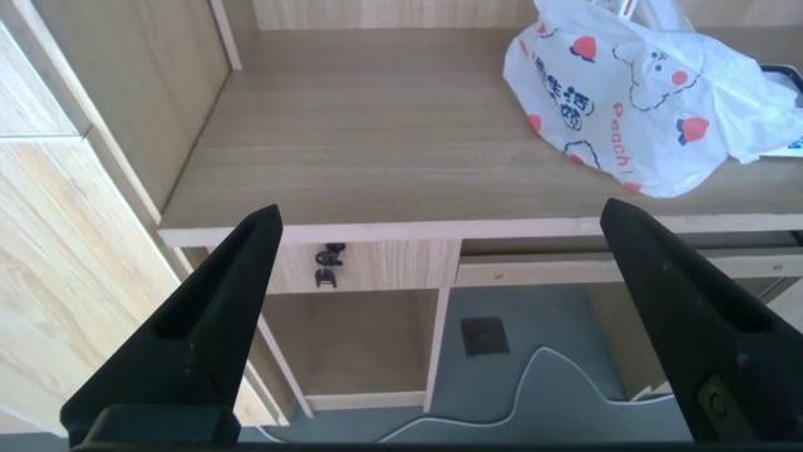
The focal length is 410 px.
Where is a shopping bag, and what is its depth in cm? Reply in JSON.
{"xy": [640, 102], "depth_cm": 37.5}
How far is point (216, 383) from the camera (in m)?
0.087
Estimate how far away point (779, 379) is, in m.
0.069
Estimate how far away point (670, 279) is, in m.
0.094
